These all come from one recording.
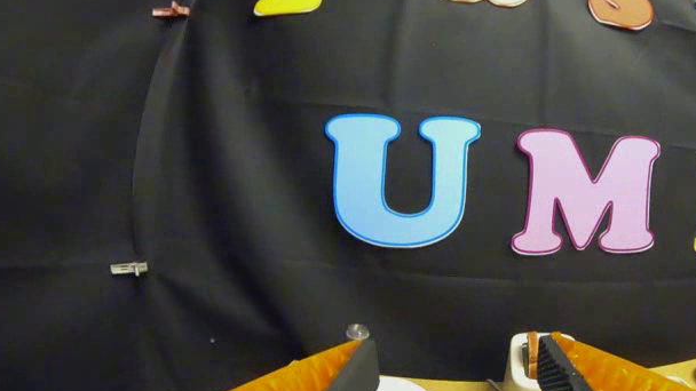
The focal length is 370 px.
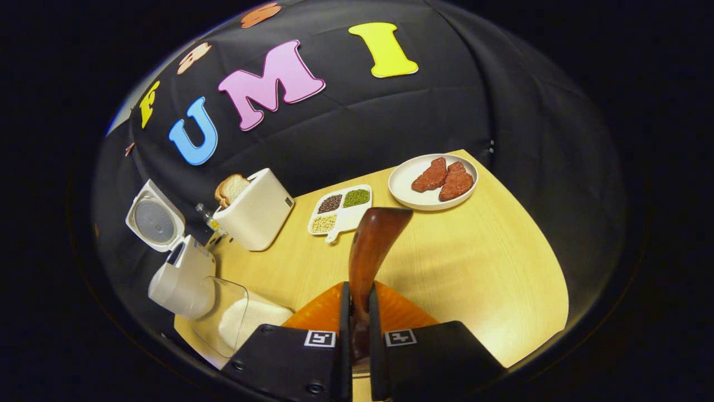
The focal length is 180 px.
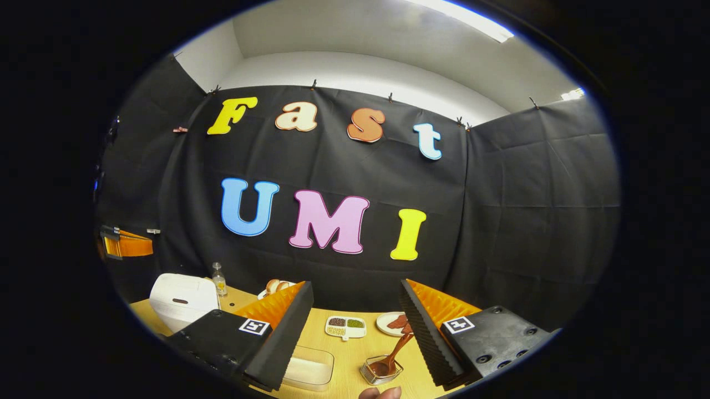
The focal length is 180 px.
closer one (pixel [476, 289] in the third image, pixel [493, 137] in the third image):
pixel [476, 289] in the third image
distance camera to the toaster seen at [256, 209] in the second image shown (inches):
16.1
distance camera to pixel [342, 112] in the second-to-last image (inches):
20.1
